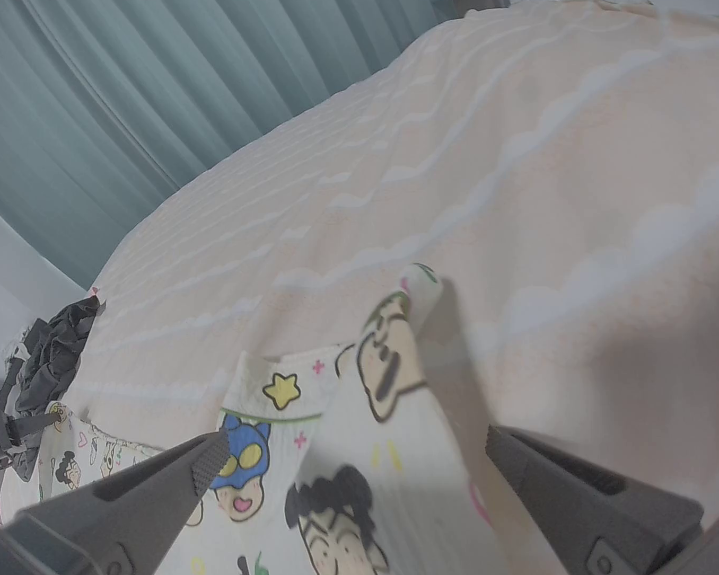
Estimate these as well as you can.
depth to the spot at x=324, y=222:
24cm
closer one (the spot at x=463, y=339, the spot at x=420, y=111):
The spot at x=463, y=339
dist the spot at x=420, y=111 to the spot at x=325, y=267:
19cm
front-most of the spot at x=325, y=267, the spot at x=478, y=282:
The spot at x=478, y=282
